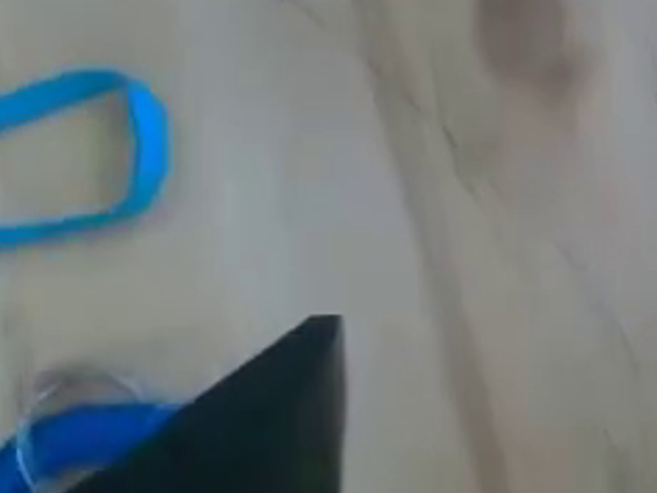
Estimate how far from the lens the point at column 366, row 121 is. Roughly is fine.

17 centimeters

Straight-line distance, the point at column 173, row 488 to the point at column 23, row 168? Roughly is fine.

14 centimeters

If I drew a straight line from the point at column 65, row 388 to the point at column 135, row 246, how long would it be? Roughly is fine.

3 centimeters

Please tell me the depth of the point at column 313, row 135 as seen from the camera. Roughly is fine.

17 centimeters

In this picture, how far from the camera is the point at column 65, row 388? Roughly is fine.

18 centimeters

